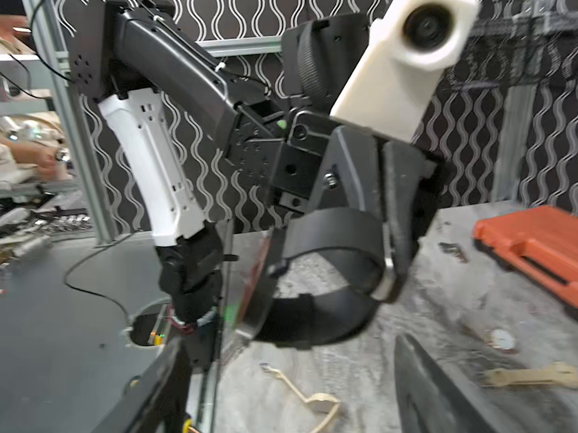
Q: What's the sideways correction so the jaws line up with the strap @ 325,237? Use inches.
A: 0.4in right
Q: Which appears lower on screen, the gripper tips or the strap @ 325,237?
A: The gripper tips
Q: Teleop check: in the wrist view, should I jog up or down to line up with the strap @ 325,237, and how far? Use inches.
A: 0.9in up
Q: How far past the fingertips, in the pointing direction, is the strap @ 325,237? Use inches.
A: Approximately 0.9in
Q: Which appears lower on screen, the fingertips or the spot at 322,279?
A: The fingertips
